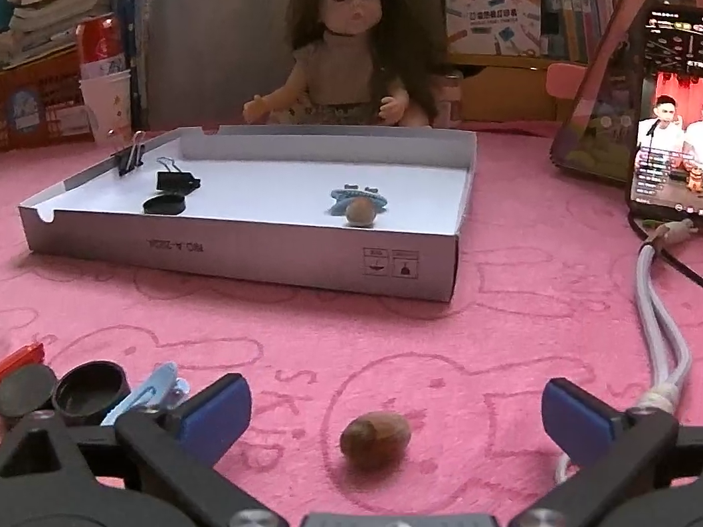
Input: ok so the shallow white box and the brown nut, which one is further away from the camera in this shot
Output: Probably the shallow white box.
Input: the brown nut, width
Output: The brown nut: about 0.024 m.
Input: Along the viewing direction, how far away is the black binder clip?
Output: Maybe 0.371 m.
Input: How distant is the black binder clip located at (177, 181) from the brown nut located at (375, 440)?
Output: They're about 0.308 m apart.
